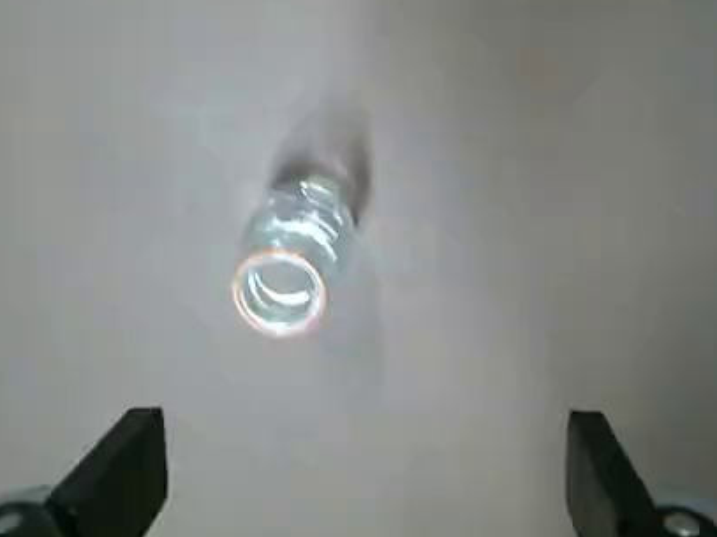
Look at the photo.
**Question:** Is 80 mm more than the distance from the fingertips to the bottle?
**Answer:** No

